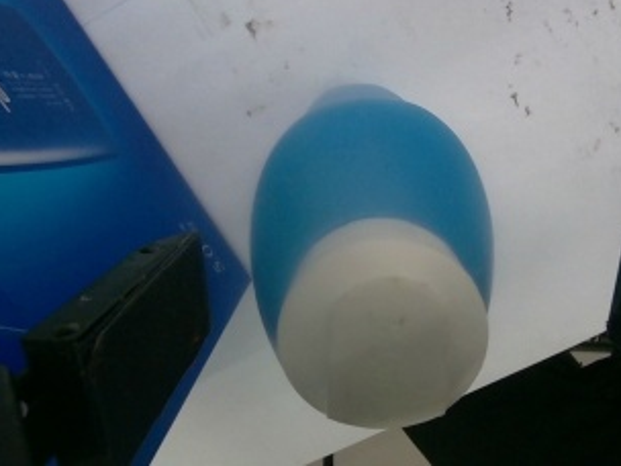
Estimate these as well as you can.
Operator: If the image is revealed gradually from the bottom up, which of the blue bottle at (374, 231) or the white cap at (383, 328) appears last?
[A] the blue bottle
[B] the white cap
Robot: [A]
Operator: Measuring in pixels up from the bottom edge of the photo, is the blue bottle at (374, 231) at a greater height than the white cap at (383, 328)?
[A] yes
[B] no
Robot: [A]
